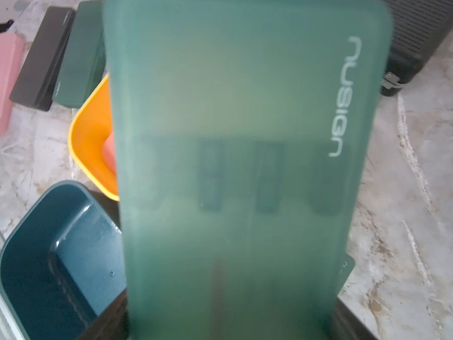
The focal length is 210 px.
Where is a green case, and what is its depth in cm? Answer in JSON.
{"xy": [82, 66], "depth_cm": 38.2}
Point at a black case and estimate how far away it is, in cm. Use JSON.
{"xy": [36, 82], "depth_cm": 39.5}
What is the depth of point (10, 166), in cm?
40.2
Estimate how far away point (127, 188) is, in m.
0.061
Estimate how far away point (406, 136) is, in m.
0.275
